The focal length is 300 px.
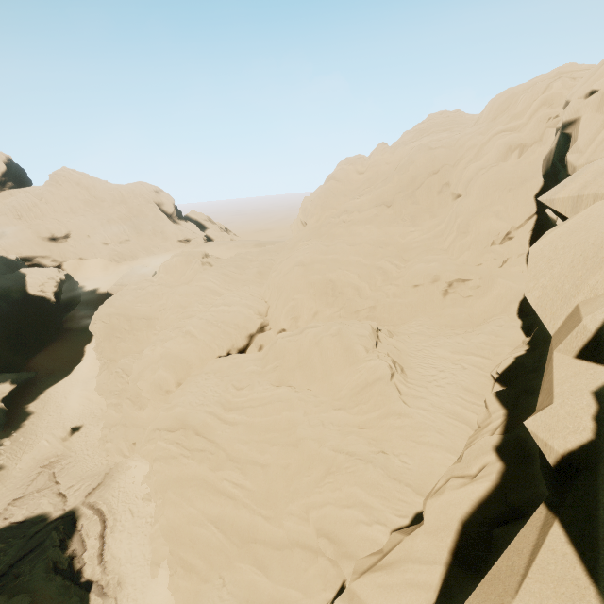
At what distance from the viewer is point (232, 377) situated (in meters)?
21.6

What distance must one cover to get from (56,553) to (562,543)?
3310cm

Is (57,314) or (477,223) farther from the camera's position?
(57,314)

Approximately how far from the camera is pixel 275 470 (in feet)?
53.2

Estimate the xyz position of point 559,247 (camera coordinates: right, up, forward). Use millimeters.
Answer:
(3040, 642, 3570)

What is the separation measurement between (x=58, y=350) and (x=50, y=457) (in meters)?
24.1

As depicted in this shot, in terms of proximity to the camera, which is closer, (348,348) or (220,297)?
(348,348)

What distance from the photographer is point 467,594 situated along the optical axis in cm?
500

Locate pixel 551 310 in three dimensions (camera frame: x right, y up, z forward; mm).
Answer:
(2815, -101, 3406)

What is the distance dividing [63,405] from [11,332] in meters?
17.1

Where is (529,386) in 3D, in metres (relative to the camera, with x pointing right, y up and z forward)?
(6.23, -2.31, 8.25)

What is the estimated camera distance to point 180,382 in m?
26.2

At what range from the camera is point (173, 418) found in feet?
65.1

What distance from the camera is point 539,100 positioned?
19.6 m

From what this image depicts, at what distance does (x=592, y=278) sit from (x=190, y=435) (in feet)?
67.7

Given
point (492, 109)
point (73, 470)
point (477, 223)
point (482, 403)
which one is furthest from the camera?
point (73, 470)

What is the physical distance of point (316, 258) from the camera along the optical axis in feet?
84.2

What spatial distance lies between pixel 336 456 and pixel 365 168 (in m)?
26.2

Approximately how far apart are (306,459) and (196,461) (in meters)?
7.09

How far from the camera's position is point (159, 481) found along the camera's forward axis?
18.0 m

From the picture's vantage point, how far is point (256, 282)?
3475 centimetres

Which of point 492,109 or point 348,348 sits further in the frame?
point 492,109

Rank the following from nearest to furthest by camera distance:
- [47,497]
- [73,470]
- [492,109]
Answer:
[492,109] → [47,497] → [73,470]
